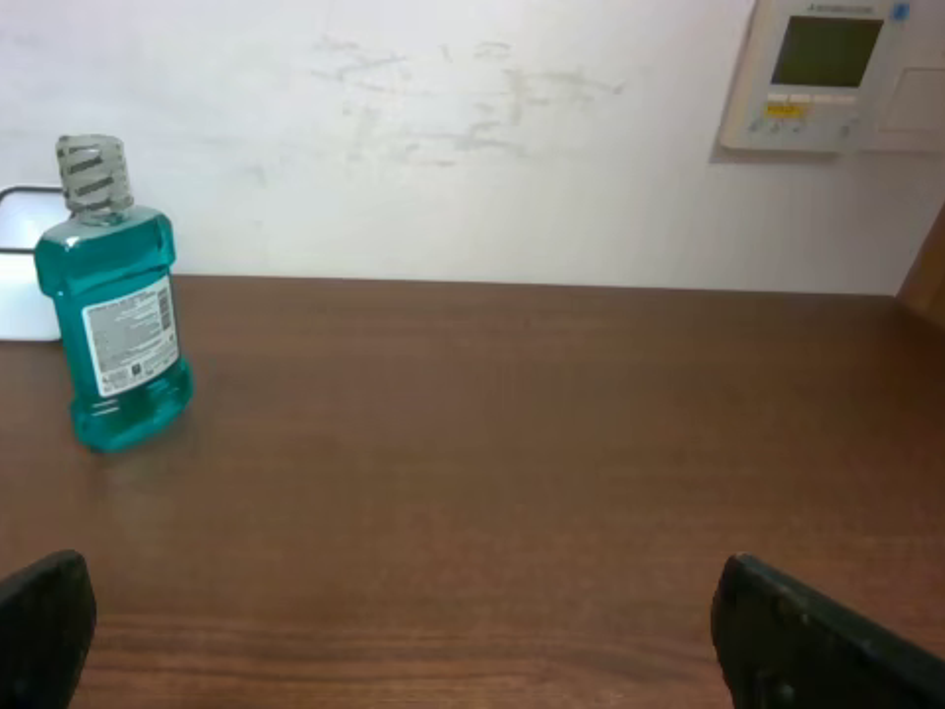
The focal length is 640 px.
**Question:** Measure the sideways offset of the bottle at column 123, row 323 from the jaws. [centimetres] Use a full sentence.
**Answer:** The left/right gap between the gripper fingers and the bottle at column 123, row 323 measures 15.7 cm to the left.

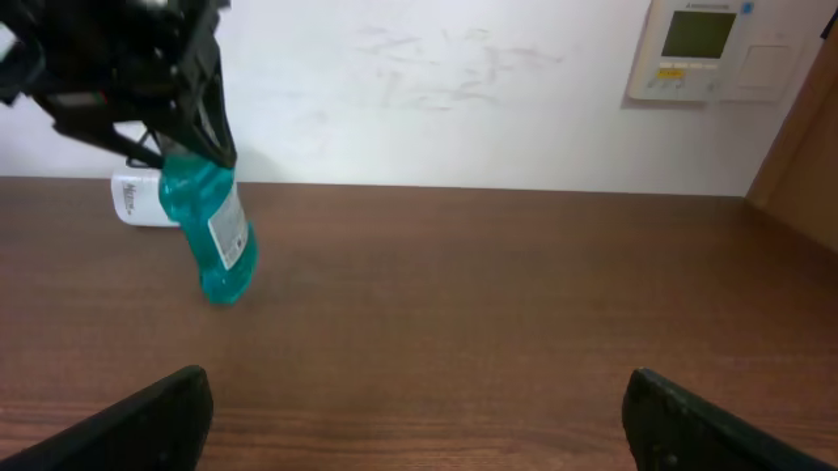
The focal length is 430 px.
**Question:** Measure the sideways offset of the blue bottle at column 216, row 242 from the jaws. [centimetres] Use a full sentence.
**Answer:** The left/right gap between the gripper fingers and the blue bottle at column 216, row 242 measures 16.0 cm to the left.

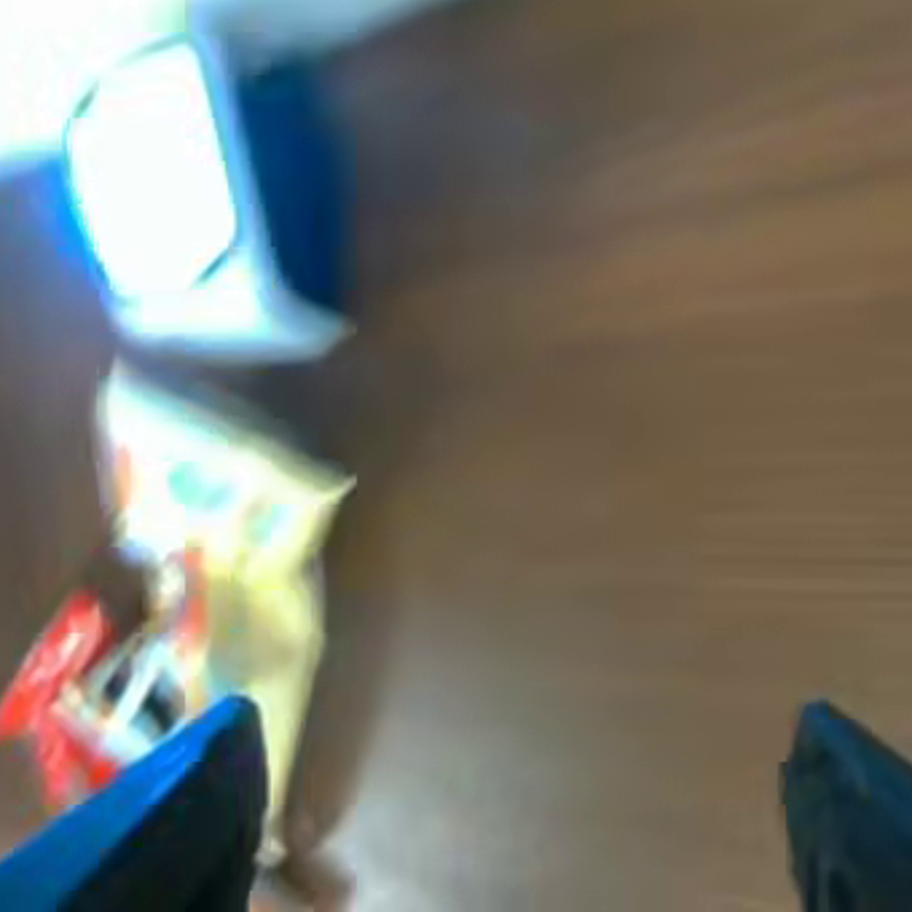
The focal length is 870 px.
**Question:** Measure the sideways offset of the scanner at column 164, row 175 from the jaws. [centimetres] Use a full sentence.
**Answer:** The left/right gap between the gripper fingers and the scanner at column 164, row 175 measures 14.8 cm to the left.

